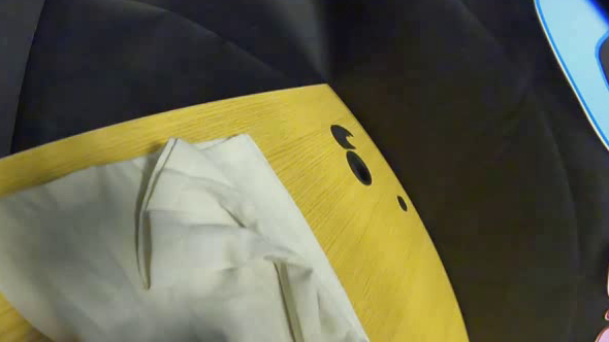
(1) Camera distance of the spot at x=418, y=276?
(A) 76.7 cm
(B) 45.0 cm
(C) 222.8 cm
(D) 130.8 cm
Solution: (B)
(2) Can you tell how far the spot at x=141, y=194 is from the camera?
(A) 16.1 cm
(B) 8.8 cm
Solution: (A)
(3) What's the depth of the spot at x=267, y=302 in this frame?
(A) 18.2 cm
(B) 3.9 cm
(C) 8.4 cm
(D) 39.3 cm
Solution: (A)
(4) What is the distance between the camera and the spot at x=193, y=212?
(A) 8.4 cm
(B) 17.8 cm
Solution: (B)
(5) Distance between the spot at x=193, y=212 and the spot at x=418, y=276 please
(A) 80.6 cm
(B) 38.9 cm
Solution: (B)
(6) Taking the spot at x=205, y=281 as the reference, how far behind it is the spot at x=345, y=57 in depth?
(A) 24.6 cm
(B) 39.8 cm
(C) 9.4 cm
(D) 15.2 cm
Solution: (B)
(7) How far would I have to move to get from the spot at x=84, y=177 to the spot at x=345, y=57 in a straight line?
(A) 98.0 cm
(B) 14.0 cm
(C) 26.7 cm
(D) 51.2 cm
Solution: (D)
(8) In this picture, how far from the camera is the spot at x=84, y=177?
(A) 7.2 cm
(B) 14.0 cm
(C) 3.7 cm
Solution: (B)
